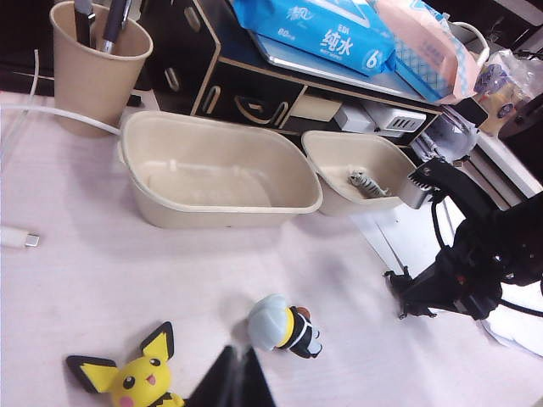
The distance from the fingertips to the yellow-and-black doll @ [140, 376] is 0.150 m.
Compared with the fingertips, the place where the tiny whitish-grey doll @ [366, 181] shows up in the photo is higher.
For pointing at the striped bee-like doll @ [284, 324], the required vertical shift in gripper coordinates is down.
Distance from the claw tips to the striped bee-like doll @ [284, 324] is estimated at 0.186 m.
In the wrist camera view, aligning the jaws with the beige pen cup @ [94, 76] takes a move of 0.136 m left and 0.020 m up.
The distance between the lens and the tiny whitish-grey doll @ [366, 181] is 0.505 m.
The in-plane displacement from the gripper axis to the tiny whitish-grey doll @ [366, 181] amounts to 0.121 m right and 0.140 m down.
